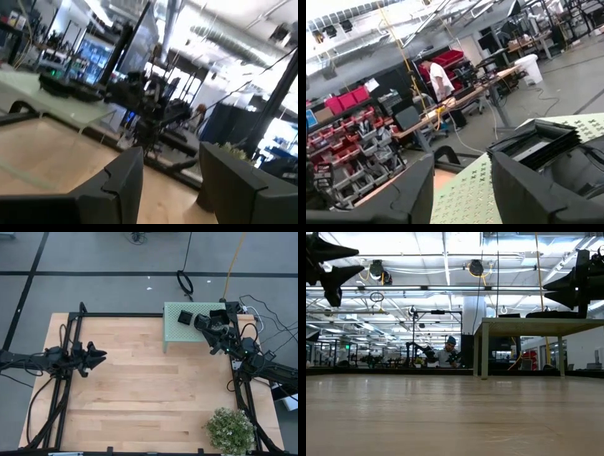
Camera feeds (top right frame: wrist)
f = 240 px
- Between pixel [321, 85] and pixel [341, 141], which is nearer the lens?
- Pixel [341, 141].
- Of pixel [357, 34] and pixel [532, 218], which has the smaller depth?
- Pixel [532, 218].
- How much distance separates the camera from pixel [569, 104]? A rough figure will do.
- ~3.2m.
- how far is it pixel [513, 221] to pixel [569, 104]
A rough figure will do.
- ~3.4m.
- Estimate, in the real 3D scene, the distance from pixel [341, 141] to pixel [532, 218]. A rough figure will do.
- ~2.4m.
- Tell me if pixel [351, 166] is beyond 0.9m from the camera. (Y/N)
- Y.
